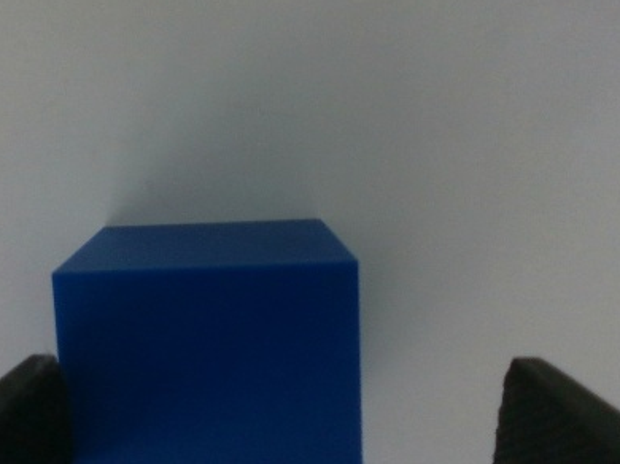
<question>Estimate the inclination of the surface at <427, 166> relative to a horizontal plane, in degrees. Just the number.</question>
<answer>0</answer>
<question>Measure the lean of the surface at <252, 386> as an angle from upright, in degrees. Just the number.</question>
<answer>87</answer>
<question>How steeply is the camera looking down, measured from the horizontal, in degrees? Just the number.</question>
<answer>77</answer>
